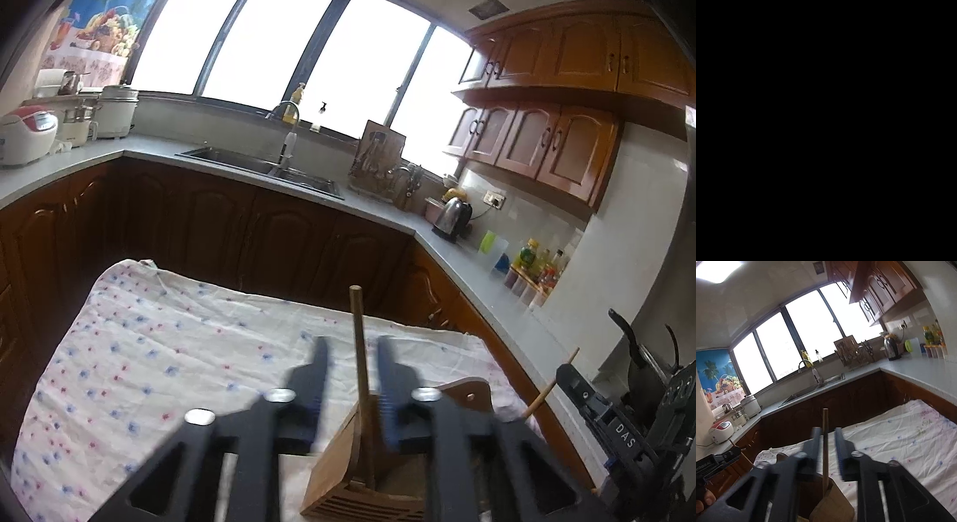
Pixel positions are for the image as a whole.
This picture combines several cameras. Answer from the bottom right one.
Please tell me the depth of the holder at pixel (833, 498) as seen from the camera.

0.117 meters.

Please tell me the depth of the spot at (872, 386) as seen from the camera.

1.126 meters.

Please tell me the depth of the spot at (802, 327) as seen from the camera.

1.745 meters.

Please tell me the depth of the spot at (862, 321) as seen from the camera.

1.620 meters.

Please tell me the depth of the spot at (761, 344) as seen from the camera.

1.859 meters.

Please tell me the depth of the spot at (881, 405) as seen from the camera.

1.165 meters.

